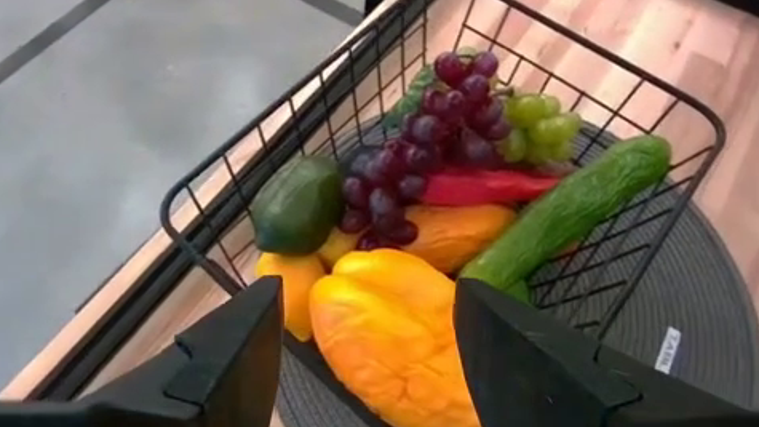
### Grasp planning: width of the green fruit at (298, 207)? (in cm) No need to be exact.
I'd estimate 6 cm.

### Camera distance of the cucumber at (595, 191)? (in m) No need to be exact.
Depth: 0.32 m.

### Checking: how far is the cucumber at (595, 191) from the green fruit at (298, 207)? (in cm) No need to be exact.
My estimate is 19 cm.

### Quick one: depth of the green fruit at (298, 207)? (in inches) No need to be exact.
13 in, roughly.

